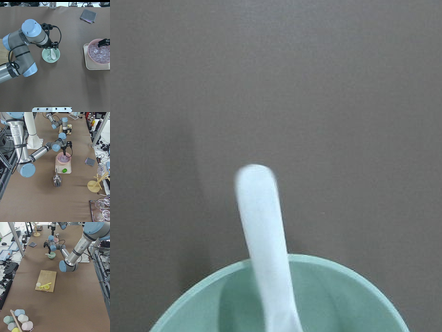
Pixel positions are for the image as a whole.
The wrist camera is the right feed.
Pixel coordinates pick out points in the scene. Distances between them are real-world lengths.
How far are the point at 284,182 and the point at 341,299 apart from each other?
73 millimetres

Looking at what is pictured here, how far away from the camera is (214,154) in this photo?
0.250 m

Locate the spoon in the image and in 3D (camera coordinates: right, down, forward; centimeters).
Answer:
(273,273), at (-0.1, 5.3, 22.2)

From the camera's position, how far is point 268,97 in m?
0.261

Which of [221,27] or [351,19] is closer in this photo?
[221,27]

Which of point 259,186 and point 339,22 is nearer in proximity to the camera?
point 259,186

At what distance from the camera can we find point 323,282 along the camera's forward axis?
0.219 metres

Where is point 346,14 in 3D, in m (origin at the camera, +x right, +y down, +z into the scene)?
(0.045, -0.096, 0.279)

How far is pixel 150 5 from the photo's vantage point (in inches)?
9.85

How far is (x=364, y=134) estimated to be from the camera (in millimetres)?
273

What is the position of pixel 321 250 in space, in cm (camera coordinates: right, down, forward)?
(2.6, 4.9, 25.9)

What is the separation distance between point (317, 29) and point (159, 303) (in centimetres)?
18.2

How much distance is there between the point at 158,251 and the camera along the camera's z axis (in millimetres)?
238

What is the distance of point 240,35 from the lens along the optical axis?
0.261m

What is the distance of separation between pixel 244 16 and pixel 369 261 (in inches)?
6.45

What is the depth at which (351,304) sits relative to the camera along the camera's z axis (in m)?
0.219

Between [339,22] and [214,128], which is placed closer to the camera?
[214,128]

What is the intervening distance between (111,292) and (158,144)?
80 millimetres
